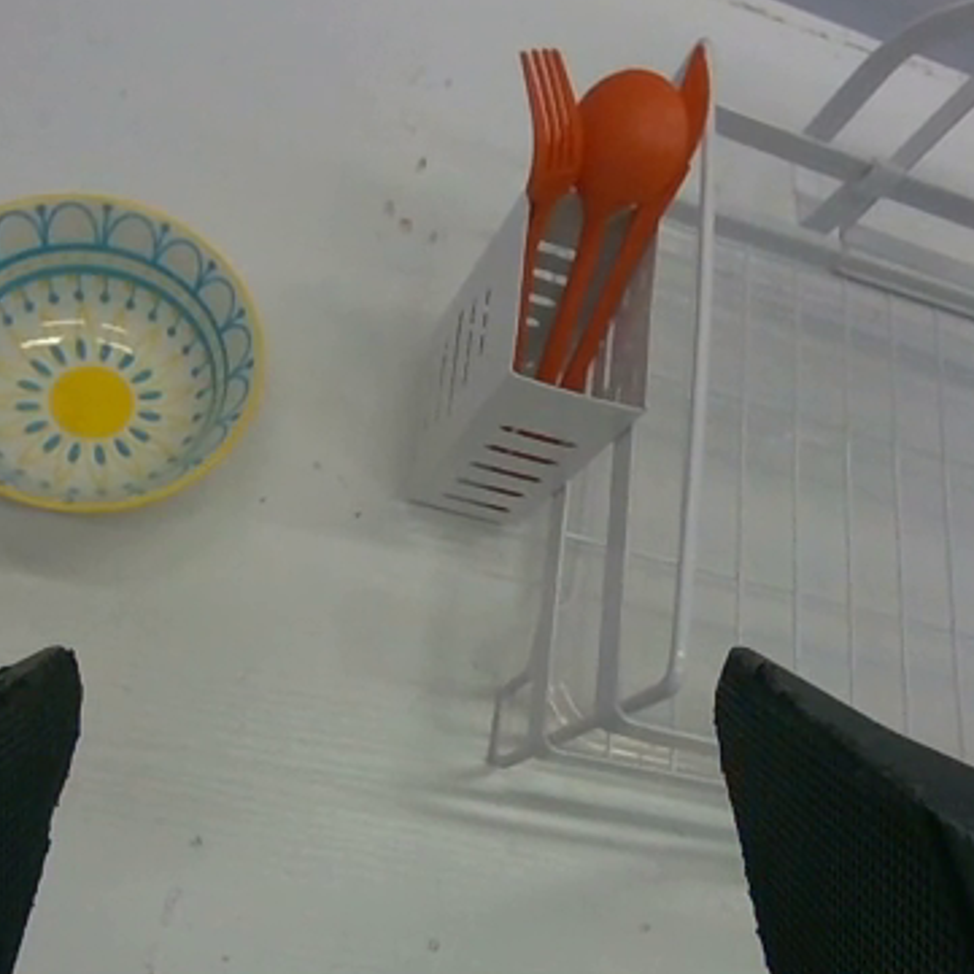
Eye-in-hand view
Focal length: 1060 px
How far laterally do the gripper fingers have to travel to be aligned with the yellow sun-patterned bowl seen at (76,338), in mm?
left: 129

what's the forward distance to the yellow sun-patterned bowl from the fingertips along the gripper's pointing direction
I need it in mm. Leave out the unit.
244

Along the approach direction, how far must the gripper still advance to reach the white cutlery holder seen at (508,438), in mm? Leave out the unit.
191

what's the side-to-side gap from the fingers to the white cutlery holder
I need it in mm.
right: 32

